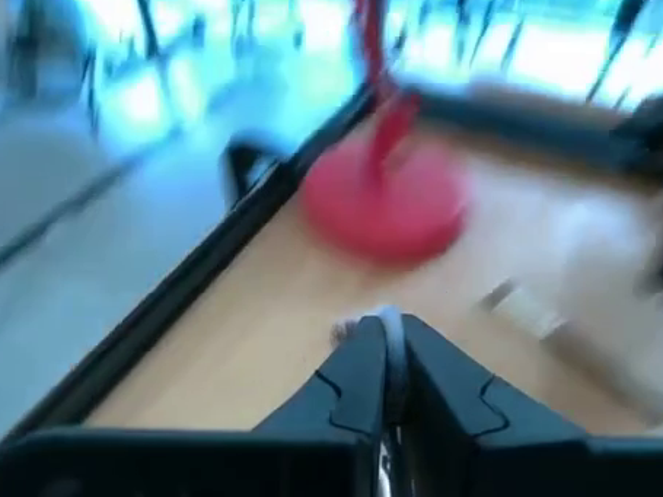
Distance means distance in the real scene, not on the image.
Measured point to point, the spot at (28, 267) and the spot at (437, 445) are 1.85 m apart.
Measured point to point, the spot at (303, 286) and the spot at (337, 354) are 0.28 m apart.
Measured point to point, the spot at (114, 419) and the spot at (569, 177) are 0.45 m apart.
